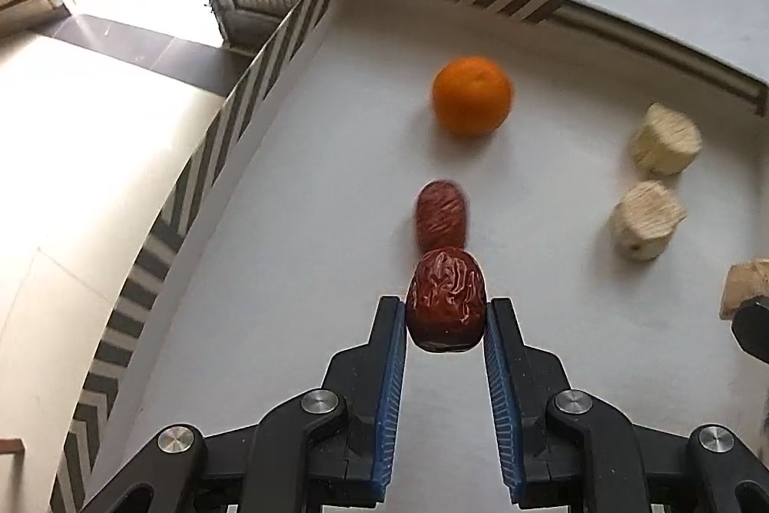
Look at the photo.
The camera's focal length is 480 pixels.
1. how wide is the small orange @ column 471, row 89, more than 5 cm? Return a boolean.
False
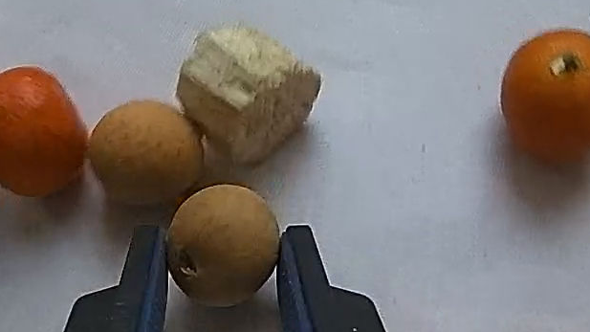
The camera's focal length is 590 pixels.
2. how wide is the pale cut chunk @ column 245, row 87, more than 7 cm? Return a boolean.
False
